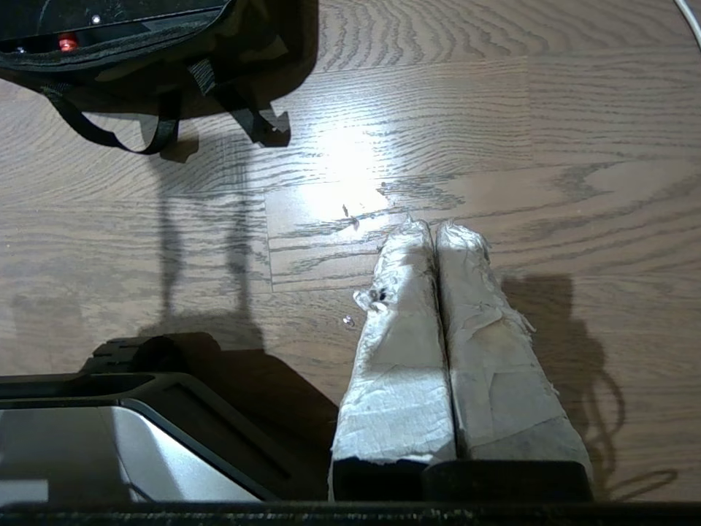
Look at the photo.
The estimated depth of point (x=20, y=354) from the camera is 665 millimetres.
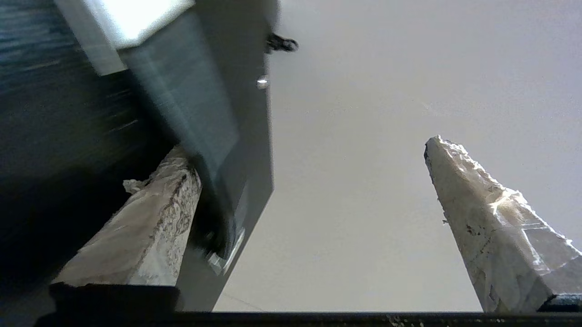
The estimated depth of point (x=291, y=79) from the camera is 391 millimetres.
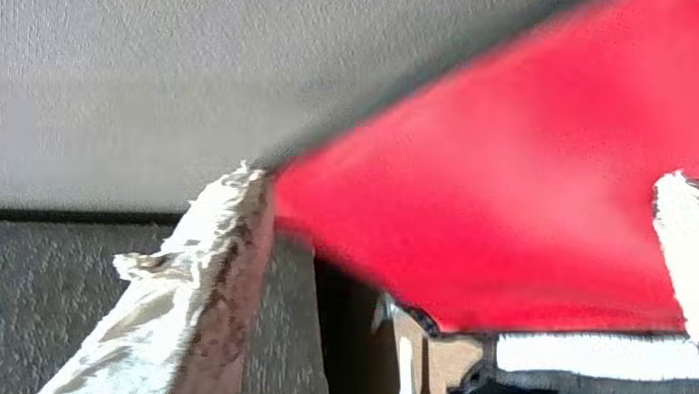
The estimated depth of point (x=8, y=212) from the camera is 547 millimetres.
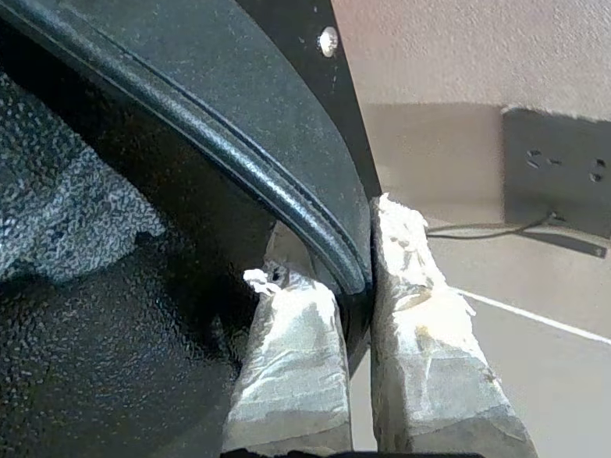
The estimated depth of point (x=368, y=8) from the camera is 330 millimetres.
